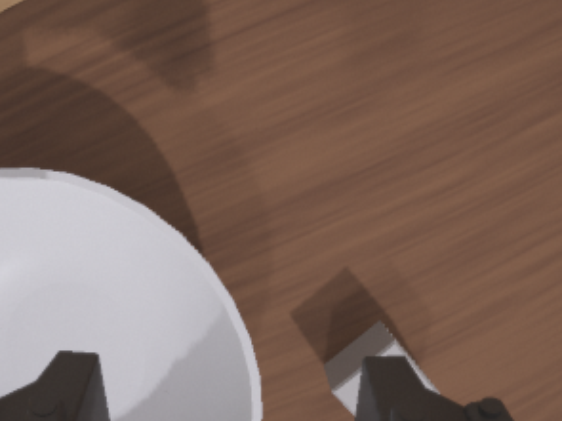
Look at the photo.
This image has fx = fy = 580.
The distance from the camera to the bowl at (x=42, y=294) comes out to 22.0 cm.
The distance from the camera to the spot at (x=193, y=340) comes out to 21.6 cm.
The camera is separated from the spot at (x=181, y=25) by 21.7 cm.
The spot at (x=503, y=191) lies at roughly 22.7 cm from the camera.
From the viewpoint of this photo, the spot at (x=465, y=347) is 23.2 cm away.
